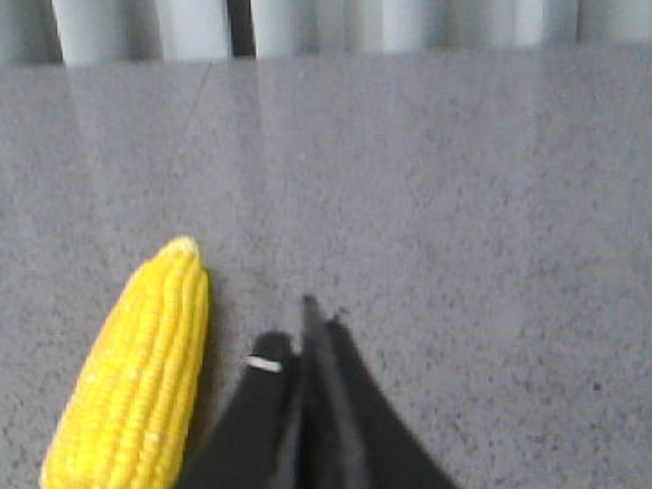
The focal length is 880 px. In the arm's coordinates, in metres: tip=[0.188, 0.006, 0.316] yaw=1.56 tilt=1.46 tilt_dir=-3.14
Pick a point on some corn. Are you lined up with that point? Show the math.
Corn: pixel (113, 454)
Where the gripper would land if lowered vertically: below the picture
Gap right in the picture ≈ -0.087 m
Gap up in the picture ≈ 0.151 m
Picture right, in the arm's axes = (cos(yaw), sin(yaw)) = (cos(1.56), sin(1.56)) = (0.011, 1.000)
Picture up, in the arm's axes = (-sin(yaw), cos(yaw)) = (-1.000, 0.011)
Move = gap right × picture right + gap up × picture up = -0.087 × (0.011, 1.000) + 0.151 × (-1.000, 0.011) = (-0.152, -0.085) m
Target = tip + move = (0.188, 0.006) + (-0.152, -0.085) = (0.036, -0.079) m
Length of the move = √((-0.152)² + (-0.085)²) = 0.174 m
Lined up (within 0.02 m)? 0.174 ≥ 0.02, so no
